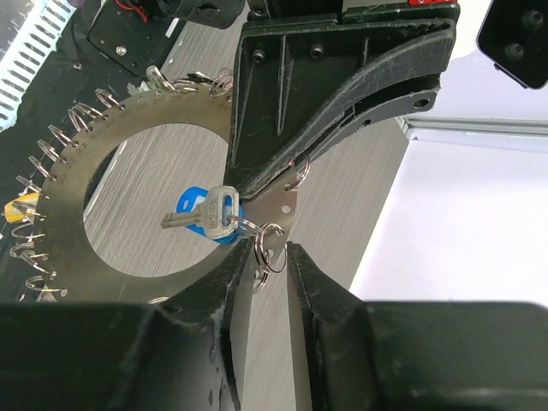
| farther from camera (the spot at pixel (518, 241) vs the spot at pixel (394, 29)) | spot at pixel (518, 241) |
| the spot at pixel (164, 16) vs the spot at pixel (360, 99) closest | spot at pixel (360, 99) |
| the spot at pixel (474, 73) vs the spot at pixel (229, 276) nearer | spot at pixel (229, 276) |
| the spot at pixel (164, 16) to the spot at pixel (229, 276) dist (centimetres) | 41.5 |
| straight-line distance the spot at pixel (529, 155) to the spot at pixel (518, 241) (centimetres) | 21.9 |
